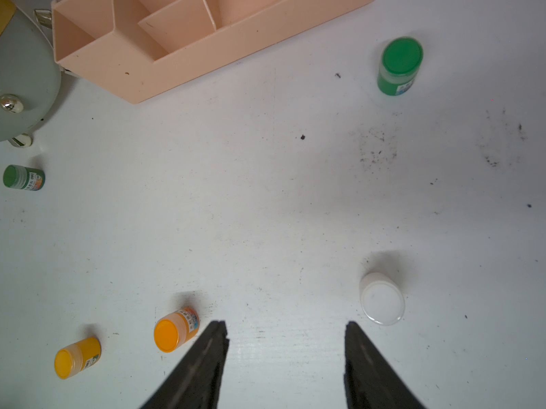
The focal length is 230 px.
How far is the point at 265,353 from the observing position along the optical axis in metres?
0.242

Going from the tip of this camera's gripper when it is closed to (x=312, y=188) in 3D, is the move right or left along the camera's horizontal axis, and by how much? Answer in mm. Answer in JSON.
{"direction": "right", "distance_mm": 39}

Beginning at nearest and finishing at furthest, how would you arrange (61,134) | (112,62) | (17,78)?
1. (112,62)
2. (17,78)
3. (61,134)

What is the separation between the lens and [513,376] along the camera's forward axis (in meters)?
0.178

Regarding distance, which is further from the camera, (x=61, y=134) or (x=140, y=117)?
(x=61, y=134)

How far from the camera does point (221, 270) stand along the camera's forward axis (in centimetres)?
26.6

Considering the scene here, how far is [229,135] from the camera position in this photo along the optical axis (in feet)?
0.911

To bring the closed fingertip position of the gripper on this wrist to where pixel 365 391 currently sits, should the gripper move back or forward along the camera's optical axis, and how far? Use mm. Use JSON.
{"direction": "back", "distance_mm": 26}

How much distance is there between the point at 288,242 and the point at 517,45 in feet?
0.865

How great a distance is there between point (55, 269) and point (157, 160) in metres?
0.232

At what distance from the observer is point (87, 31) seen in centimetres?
27.5

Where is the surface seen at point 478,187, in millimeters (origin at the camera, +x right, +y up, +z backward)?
(179, 14, -195)

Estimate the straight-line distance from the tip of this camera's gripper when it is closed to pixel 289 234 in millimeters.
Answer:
151

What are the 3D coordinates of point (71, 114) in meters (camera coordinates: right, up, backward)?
(-0.322, 0.134, -0.373)

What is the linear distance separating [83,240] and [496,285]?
487 mm

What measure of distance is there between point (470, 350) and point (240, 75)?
34.4 centimetres

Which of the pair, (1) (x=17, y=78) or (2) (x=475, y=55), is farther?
(1) (x=17, y=78)

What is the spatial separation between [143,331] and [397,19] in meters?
0.438

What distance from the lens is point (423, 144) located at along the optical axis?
8.31 inches

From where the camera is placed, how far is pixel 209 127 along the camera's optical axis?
0.288m

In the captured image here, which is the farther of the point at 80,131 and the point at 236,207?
the point at 80,131

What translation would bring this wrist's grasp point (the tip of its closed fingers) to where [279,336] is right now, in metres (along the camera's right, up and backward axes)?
(0.004, -0.078, -0.144)

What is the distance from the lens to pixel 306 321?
0.232 m

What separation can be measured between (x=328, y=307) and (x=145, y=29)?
0.337 meters

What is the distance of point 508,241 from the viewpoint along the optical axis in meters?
0.185

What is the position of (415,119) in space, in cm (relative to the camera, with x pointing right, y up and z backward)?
(13.6, 7.6, -21.5)

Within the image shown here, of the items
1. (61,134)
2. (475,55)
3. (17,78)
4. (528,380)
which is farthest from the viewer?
(61,134)
